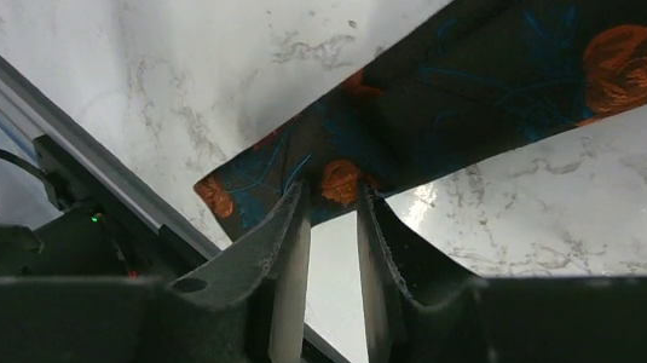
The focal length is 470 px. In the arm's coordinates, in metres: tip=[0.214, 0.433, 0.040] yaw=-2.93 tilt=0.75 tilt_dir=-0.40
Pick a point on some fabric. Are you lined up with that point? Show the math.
Fabric: at (598, 22)
Going straight down, the gripper lands at: (340, 187)
Offset right in the image: about 0.061 m
Offset up in the image: about 0.061 m
Image right, in the arm's axes = (cos(yaw), sin(yaw)) = (cos(-2.93), sin(-2.93)) = (-0.978, -0.210)
Image up, in the arm's axes = (-sin(yaw), cos(yaw)) = (0.210, -0.978)
Move = offset right * image right + offset up * image up = 0.061 * (-0.978, -0.210) + 0.061 * (0.210, -0.978) = (-0.047, -0.072) m
Target = tip + move = (0.214, 0.433) + (-0.047, -0.072) = (0.167, 0.361) m
Distance to move = sqrt((-0.047)^2 + (-0.072)^2) = 0.086 m
Lined up (within 0.02 m)? 0.086 >= 0.02, so no
